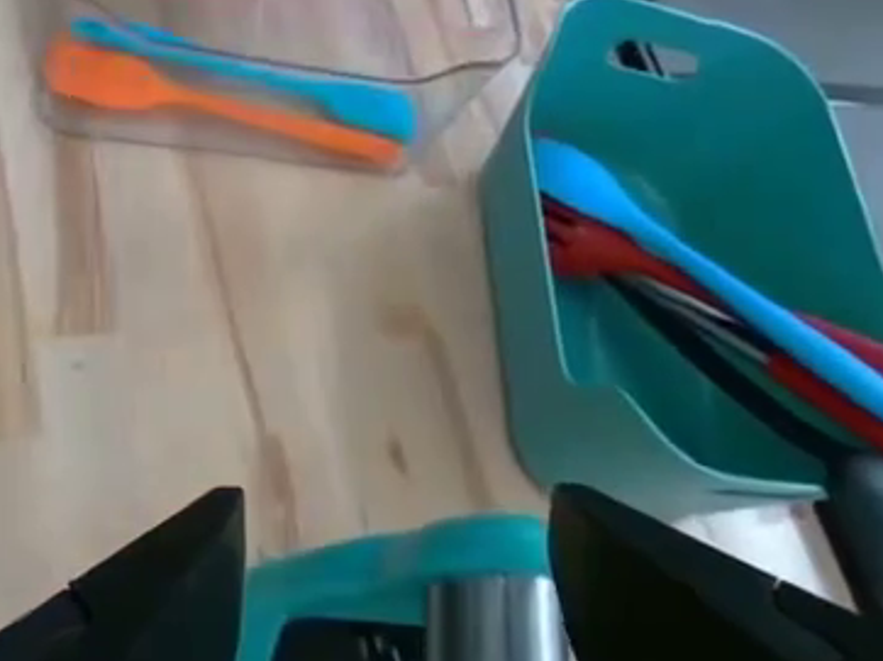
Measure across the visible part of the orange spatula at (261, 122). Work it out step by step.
Physical span ≈ 20.5 cm
Opposite edges: (48, 62), (395, 161)
Span in pixels = √((395 − 48)² + (161 − 62)²) = 361 px
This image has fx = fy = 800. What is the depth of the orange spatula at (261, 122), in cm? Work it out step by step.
Depth = focal length × physical span / span in pixels = 800 × 20.5 / 361 = 45.4 cm
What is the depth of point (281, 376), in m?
0.408
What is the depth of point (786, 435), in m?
0.386
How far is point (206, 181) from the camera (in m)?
0.437
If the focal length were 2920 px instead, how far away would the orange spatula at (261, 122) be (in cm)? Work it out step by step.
Depth = focal length × physical span / span in pixels = 2920 × 20.5 / 361 = 165.8 cm
